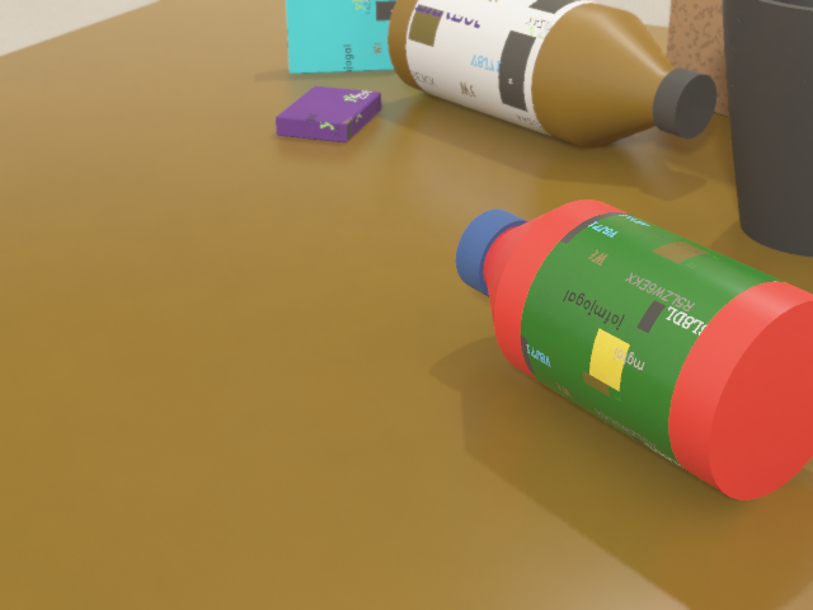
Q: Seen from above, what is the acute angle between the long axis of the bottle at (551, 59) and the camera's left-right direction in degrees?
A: 49
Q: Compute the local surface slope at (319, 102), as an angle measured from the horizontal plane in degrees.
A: 0
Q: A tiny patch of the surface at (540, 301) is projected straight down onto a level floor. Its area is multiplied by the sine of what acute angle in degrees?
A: 22
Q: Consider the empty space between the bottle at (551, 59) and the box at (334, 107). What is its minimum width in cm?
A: 2
